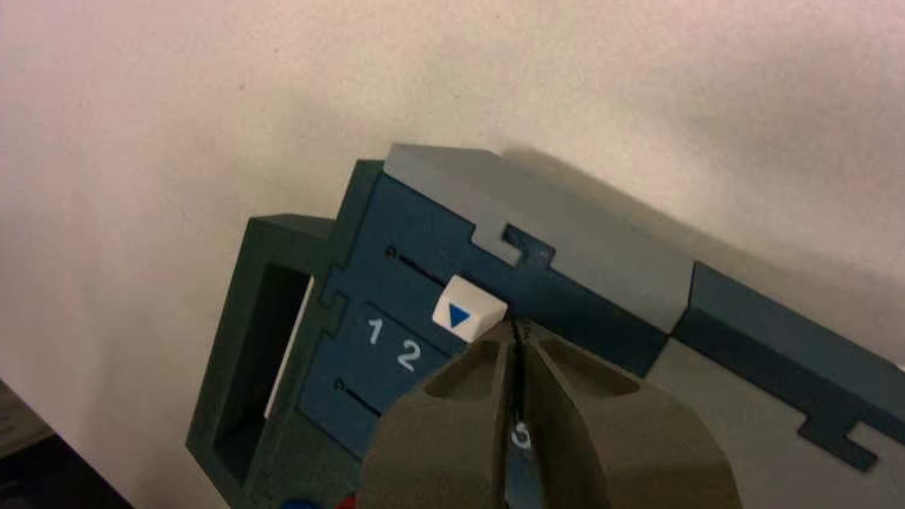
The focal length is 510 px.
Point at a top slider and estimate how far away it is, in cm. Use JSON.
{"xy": [470, 307], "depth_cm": 14.5}
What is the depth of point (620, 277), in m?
0.14
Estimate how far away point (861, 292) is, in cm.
18.9
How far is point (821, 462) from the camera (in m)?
0.12
